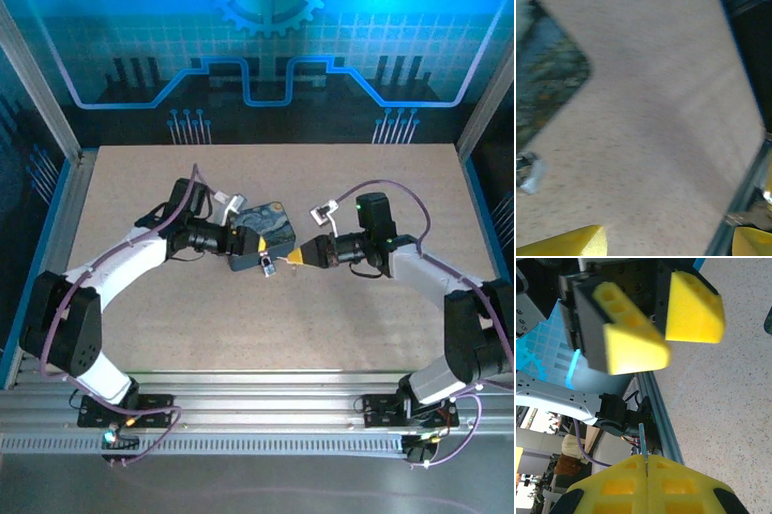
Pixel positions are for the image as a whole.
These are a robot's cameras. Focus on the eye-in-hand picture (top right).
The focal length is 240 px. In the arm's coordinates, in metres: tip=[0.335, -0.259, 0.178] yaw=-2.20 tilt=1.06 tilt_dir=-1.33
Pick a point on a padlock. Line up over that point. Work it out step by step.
Padlock: at (521, 172)
Spot straight below the gripper: (519, 224)
Offset right in the picture ≈ -0.012 m
Offset up in the picture ≈ 0.039 m
Picture right, in the arm's axes = (cos(yaw), sin(yaw)) = (cos(-2.20), sin(-2.20)) = (-0.589, -0.808)
Picture up, in the arm's axes = (-sin(yaw), cos(yaw)) = (0.808, -0.589)
Move = offset right × picture right + offset up × picture up = -0.012 × (-0.589, -0.808) + 0.039 × (0.808, -0.589) = (0.039, -0.013) m
New position = tip + move = (0.335, -0.259) + (0.039, -0.013) = (0.374, -0.272) m
Distance to move = √(0.039² + (-0.013)²) = 0.041 m
Lined up already (within 0.02 m)? 0.041 ≥ 0.02, so no
